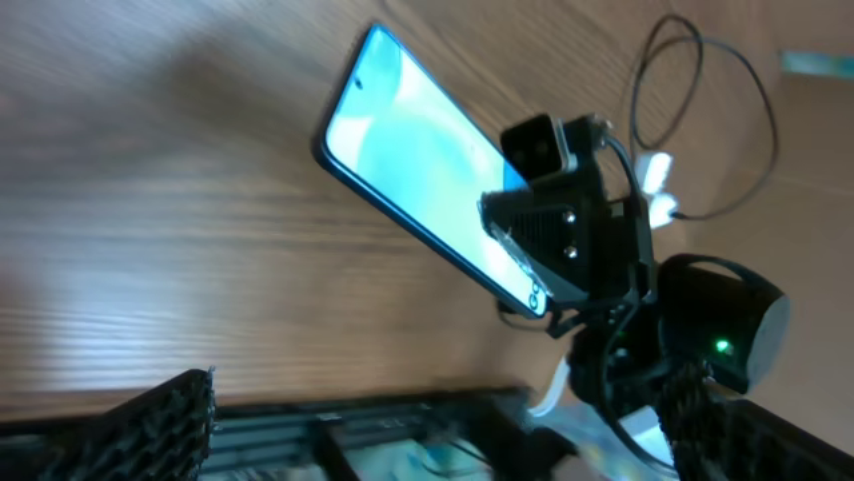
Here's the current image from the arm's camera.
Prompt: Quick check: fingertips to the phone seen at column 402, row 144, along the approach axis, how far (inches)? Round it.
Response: Approx. 4 inches.

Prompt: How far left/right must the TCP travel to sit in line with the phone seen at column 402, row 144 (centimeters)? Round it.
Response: 1 centimeter left.

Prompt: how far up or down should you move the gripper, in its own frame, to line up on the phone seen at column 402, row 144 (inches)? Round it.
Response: It's 1 inch up in the gripper's frame.

